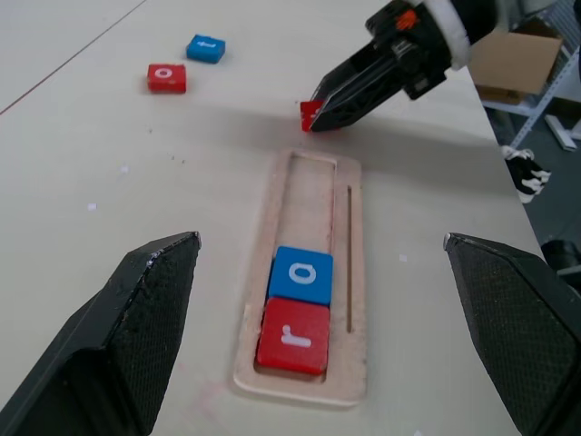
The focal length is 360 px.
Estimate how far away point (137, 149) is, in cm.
23.5
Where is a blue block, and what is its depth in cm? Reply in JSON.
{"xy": [301, 276], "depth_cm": 18.5}
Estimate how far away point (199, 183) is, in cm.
22.3
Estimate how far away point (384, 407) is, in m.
0.156
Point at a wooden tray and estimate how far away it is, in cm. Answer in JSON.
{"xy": [313, 199], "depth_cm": 22.9}
